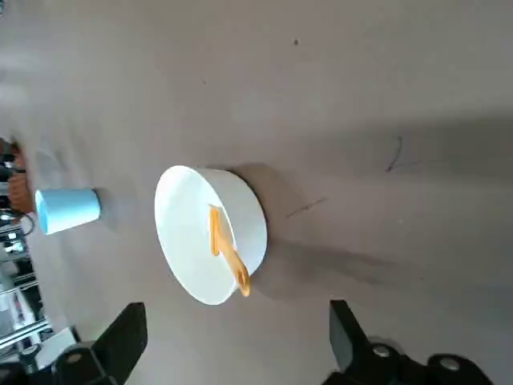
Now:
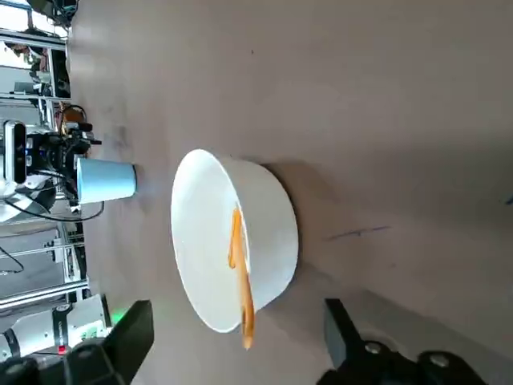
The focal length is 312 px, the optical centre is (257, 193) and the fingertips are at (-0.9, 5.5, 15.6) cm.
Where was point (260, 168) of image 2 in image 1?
[227, 172]
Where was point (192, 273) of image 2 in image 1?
[182, 266]
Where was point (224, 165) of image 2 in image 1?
[203, 175]
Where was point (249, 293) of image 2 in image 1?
[241, 261]
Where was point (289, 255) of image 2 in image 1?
[261, 235]
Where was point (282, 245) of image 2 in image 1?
[255, 228]
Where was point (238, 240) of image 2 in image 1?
[219, 232]
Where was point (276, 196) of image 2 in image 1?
[244, 192]
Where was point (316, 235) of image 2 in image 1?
[278, 216]
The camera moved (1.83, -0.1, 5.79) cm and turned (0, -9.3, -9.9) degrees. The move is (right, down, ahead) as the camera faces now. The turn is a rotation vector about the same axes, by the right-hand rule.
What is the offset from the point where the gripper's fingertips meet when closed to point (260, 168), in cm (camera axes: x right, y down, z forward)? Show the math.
Match in image 1: (227, 172)
Lens distortion: small
With the camera's turn undone = (227, 172) rotated by (0, 9.3, 9.9) degrees = (282, 172)
Parallax in x = 282 - 260 = 22 px
Pixels from centre = 282 - 257 = 25 px
Depth = (focal length × move right - pixels from centre × move ahead) / parallax = (312 × 1.83 - 25 × 5.79) / 22 = (570.96 - 144.75) / 22 = 426.21 / 22 = 19.4 cm
Right of the camera = (x - centre x) × depth / focal length = (260 - 257) × 19.4 / 312 = 0.2 cm
Down from the camera = (y - centre y) × depth / focal length = (168 - 193) × 19.4 / 312 = -1.6 cm
Offset = (right, down, depth) - fingertips = (0.2, -1.6, 19.4) - (-0.9, 5.5, 15.6) = (1.1, -7.1, 3.8) cm
Is that point where the fingertips would close? no
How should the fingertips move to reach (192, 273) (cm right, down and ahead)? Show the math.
Match in image 1: (182, 266)
Lens distortion: small
With the camera's turn undone = (182, 266) rotated by (0, 9.3, 9.9) degrees = (223, 255)
Parallax in x = 223 - 192 = 31 px
Pixels from centre = 223 - 257 = -34 px
Depth = (focal length × move right - pixels from centre × move ahead) / parallax = (312 × 1.83 - (-34) × 5.79) / 31 = (570.96 - (-196.86)) / 31 = 767.82 / 31 = 24.8 cm
Right of the camera = (x - centre x) × depth / focal length = (192 - 257) × 24.8 / 312 = -5.2 cm
Down from the camera = (y - centre y) × depth / focal length = (273 - 193) × 24.8 / 312 = 6.4 cm
Offset = (right, down, depth) - fingertips = (-5.2, 6.4, 24.8) - (-0.9, 5.5, 15.6) = (-4.3, 0.9, 9.2) cm
Is that point where the fingertips would close? no
